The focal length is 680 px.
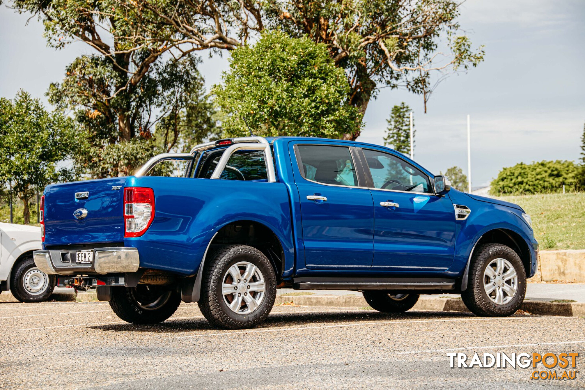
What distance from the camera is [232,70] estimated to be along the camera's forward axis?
26312mm

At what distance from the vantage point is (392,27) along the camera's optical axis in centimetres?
2642

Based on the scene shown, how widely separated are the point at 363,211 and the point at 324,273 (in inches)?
31.9

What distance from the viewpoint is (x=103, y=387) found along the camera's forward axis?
4168 mm

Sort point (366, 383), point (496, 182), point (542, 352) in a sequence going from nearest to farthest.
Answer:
point (366, 383) → point (542, 352) → point (496, 182)

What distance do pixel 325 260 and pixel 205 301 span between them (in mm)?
1413

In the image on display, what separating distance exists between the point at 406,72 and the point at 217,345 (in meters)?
22.8

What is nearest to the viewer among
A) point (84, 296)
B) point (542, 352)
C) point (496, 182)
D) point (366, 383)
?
point (366, 383)

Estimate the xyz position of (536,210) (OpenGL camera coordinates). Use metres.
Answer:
(8.26, -0.51, -23.03)

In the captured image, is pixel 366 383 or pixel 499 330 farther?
pixel 499 330

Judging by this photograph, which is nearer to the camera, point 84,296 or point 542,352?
point 542,352

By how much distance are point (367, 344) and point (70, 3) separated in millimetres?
26285

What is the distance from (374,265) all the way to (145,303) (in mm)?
2627

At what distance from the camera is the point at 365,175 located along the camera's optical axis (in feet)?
25.6

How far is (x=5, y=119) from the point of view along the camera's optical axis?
111 feet

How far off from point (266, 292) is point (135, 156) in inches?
1066

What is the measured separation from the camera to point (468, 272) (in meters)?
8.23

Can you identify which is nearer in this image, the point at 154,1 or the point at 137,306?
the point at 137,306

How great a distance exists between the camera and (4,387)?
13.9ft

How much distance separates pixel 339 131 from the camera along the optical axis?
25.3m

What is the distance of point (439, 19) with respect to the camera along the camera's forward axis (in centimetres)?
2622

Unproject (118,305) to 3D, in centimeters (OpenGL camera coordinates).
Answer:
(-194, -123, -760)

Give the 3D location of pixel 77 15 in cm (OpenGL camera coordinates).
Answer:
(-903, 754, -2856)
